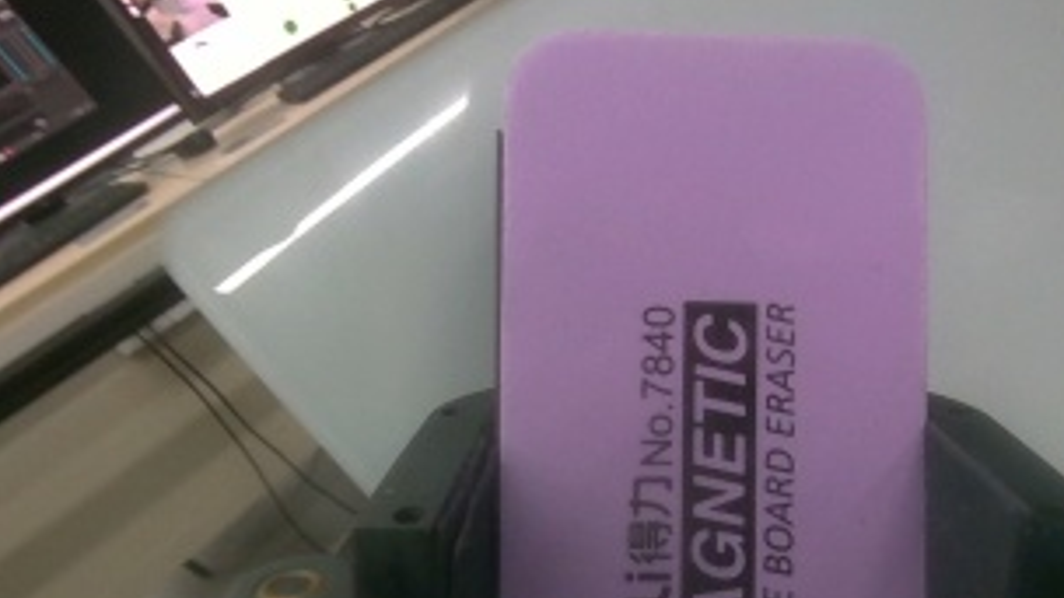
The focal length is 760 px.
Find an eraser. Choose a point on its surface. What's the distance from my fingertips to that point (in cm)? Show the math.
Where the fingertips would meet: pixel (691, 449), depth ≈ 11.4 cm
Eraser: pixel (712, 333), depth ≈ 8.5 cm
Forward = object depth - fingertip depth = 8.5 - 11.4 = -2.9 cm
Right of the fingertips ≈ 0.0 cm
Down from the fingertips ≈ -1.5 cm
Straight-line distance = √(forward² + right² + down²) = √((-2.9)² + 0.0² + (-1.5)²) = 3.3 cm
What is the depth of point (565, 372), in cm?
8.5
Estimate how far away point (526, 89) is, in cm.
8.3
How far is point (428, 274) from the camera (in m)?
0.109
